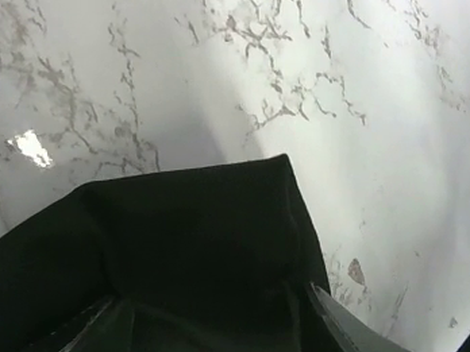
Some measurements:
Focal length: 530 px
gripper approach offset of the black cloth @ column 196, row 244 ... 11 mm
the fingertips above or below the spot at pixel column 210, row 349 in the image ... above
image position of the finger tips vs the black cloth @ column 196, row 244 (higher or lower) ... lower
